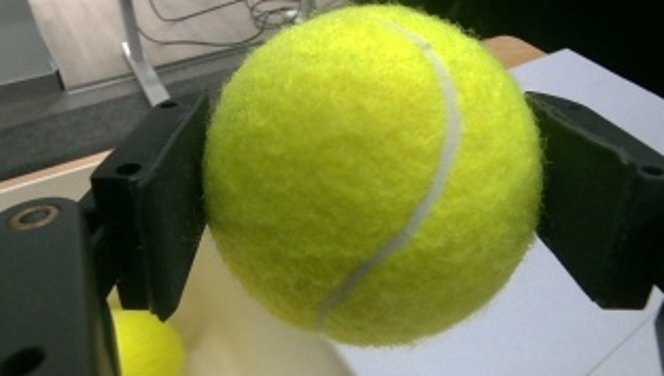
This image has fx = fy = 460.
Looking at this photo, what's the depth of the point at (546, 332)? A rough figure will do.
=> About 327mm from the camera.
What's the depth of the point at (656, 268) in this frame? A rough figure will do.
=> Somewhere near 78mm.
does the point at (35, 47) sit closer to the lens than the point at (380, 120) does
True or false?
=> False
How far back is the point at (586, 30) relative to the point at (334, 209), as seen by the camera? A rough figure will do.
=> About 1245mm.
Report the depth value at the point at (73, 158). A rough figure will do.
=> Roughly 1392mm from the viewpoint.
